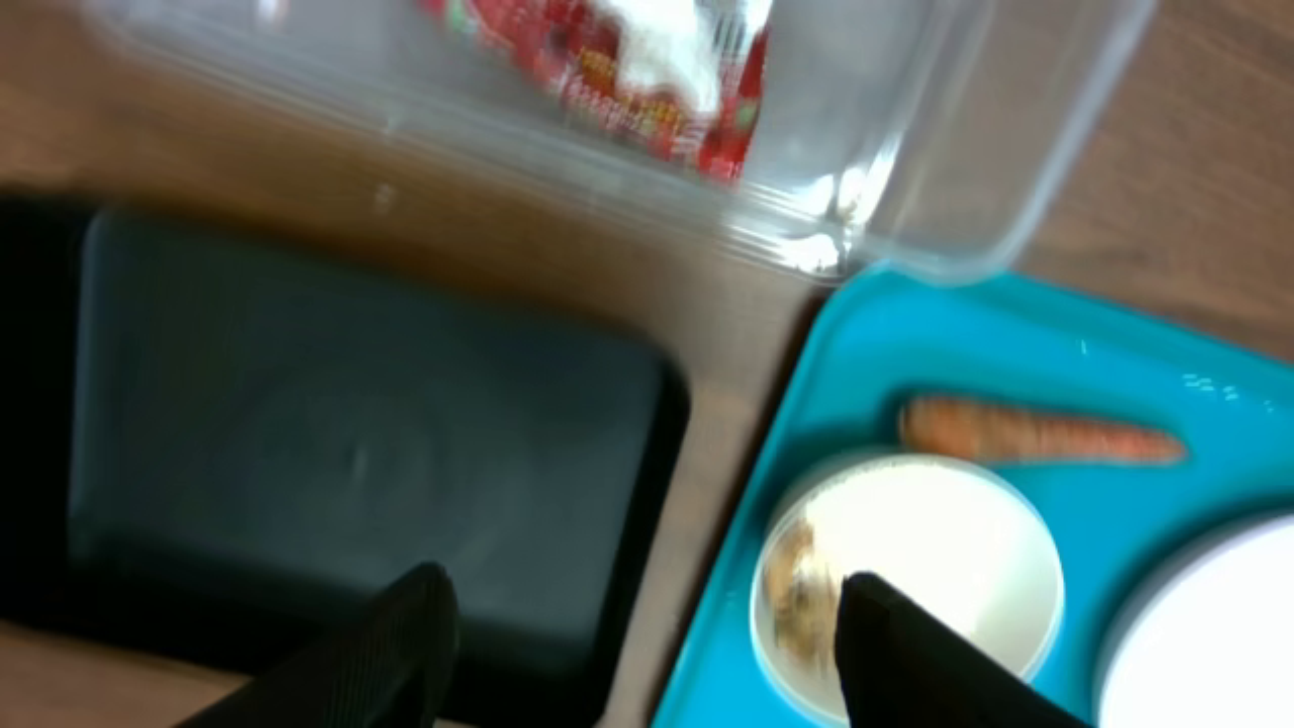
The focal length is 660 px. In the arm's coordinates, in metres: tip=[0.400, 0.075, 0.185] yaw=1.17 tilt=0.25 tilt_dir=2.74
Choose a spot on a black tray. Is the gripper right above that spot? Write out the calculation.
Black tray: at (348, 425)
Going straight down, the gripper lands at: (647, 356)
Offset right in the image ≈ -0.132 m
Offset up in the image ≈ -0.033 m
Image right, in the arm's axes = (cos(yaw), sin(yaw)) = (cos(1.17), sin(1.17)) = (0.390, 0.921)
Image up, in the arm's axes = (-sin(yaw), cos(yaw)) = (-0.921, 0.390)
Move = offset right × image right + offset up × image up = -0.132 × (0.390, 0.921) + (-0.033) × (-0.921, 0.390) = (-0.021, -0.134) m
Goal = tip + move = (0.400, 0.075) + (-0.021, -0.134) = (0.379, -0.059) m
Length of the move = √((-0.021)² + (-0.134)²) = 0.136 m
Lined up (within 0.02 m)? 0.136 ≥ 0.02, so no
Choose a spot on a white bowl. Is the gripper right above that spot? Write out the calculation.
White bowl: at (918, 518)
Going straight down, the gripper lands at: (647, 356)
Offset right in the image ≈ 0.113 m
Offset up in the image ≈ -0.063 m
Image right, in the arm's axes = (cos(yaw), sin(yaw)) = (cos(1.17), sin(1.17)) = (0.390, 0.921)
Image up, in the arm's axes = (-sin(yaw), cos(yaw)) = (-0.921, 0.390)
Move = offset right × image right + offset up × image up = 0.113 × (0.390, 0.921) + (-0.063) × (-0.921, 0.390) = (0.102, 0.080) m
Goal = tip + move = (0.400, 0.075) + (0.102, 0.080) = (0.502, 0.155) m
Length of the move = √(0.102² + 0.080²) = 0.130 m
Lined up (within 0.02 m)? 0.130 ≥ 0.02, so no
